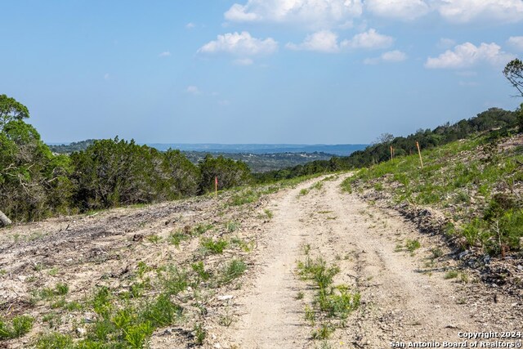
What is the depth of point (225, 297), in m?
8.145
